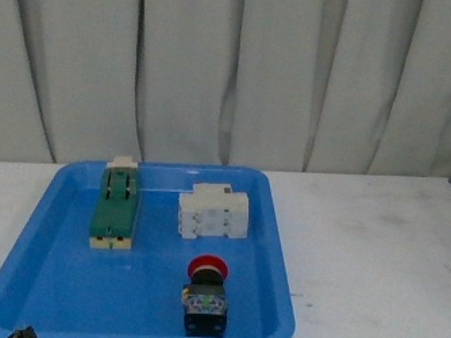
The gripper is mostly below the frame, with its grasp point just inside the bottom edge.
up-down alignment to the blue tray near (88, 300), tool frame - down by 0.247 m
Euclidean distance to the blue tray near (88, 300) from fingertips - 0.423 m
